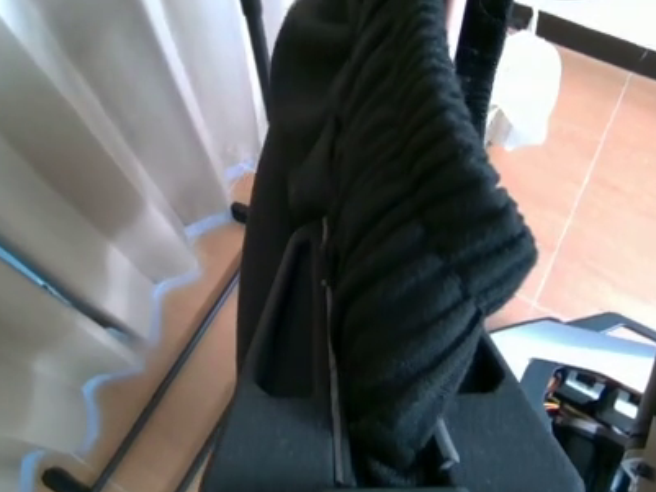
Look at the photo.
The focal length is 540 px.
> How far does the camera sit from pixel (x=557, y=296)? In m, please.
1.34 m
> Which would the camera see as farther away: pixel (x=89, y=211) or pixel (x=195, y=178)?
pixel (x=195, y=178)
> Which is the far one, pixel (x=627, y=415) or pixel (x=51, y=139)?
pixel (x=627, y=415)
